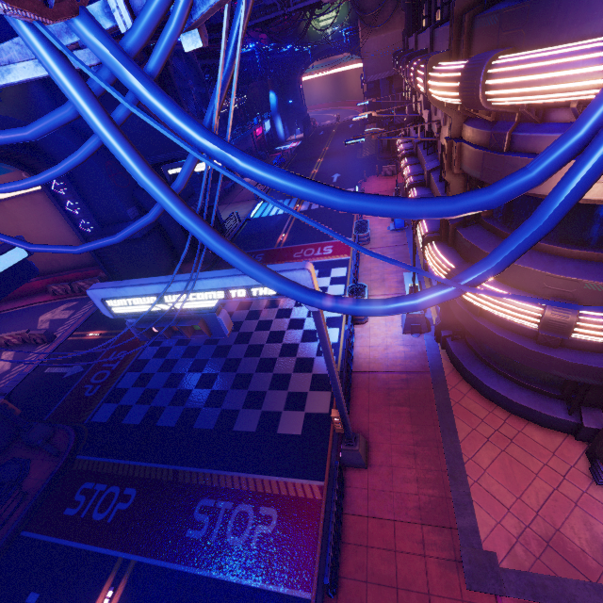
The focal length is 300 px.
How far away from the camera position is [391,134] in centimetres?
3453

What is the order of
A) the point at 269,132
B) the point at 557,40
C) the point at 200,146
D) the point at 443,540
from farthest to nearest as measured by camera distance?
the point at 269,132, the point at 443,540, the point at 557,40, the point at 200,146

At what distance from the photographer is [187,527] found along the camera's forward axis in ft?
30.8

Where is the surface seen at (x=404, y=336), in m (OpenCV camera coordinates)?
(4.51, 1.54, 13.17)

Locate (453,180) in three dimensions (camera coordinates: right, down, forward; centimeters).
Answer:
(432, -344, 855)

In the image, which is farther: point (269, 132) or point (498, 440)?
point (269, 132)

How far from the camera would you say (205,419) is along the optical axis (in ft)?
40.6

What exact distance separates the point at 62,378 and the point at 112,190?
12.1 meters

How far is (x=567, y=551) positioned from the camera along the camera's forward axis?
6988 mm

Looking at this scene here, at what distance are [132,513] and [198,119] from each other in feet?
69.4

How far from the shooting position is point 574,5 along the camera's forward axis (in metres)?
4.43

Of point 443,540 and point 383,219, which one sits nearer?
point 443,540

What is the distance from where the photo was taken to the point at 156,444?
473 inches

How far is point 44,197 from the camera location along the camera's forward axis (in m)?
21.8

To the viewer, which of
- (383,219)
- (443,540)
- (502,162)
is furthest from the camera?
(383,219)

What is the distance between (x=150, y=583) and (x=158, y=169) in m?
22.9

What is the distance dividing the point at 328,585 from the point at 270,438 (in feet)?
16.0

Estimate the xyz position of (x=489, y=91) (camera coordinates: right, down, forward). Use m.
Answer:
(3.39, -3.78, 5.44)

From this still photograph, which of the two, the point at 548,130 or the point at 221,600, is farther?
the point at 221,600

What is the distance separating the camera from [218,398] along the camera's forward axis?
13.1 metres

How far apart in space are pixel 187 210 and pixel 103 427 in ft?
47.2

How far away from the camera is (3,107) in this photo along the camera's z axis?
14453 mm

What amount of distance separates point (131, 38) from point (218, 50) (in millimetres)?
24088
